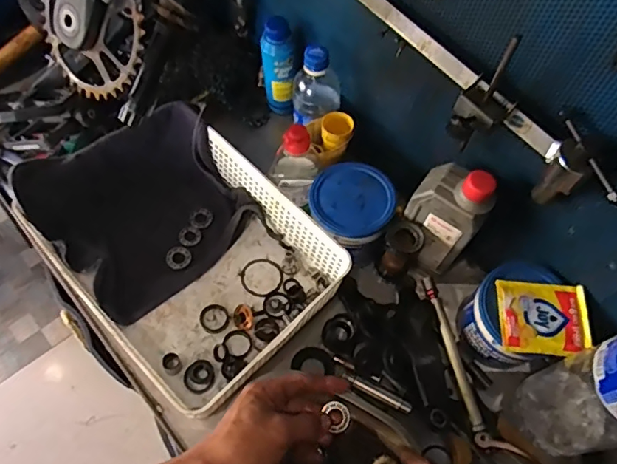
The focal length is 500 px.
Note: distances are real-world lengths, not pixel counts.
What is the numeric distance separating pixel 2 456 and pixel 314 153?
1226 mm

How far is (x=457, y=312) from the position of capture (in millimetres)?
628

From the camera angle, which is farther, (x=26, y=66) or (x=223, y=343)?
(x=26, y=66)

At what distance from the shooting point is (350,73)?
64.1 centimetres

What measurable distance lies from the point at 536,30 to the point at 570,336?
0.312 m

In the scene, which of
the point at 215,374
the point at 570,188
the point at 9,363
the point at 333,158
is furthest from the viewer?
the point at 9,363

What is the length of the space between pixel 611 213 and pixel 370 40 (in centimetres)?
33.0

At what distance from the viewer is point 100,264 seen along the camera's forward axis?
1.973ft

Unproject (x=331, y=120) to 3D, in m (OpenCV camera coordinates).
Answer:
(0.030, -0.143, 0.644)

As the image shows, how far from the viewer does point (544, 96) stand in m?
0.455

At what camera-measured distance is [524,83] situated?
1.517 ft

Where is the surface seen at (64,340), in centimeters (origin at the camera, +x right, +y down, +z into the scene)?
(-68.8, 30.5, 142.0)

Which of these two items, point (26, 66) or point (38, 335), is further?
point (38, 335)

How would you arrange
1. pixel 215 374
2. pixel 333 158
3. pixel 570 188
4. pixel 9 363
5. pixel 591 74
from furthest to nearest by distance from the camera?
pixel 9 363 → pixel 333 158 → pixel 215 374 → pixel 570 188 → pixel 591 74

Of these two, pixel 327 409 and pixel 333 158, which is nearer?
pixel 327 409

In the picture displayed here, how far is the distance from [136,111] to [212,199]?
0.610 feet

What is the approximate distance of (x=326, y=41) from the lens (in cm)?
65.7

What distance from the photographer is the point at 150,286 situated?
2.031ft

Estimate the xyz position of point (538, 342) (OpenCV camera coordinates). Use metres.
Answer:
(0.241, 0.115, 0.527)

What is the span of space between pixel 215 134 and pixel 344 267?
0.245 metres

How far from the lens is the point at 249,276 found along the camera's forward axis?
64.1 centimetres

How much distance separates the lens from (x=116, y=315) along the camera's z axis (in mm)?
588

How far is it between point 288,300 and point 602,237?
34.6cm
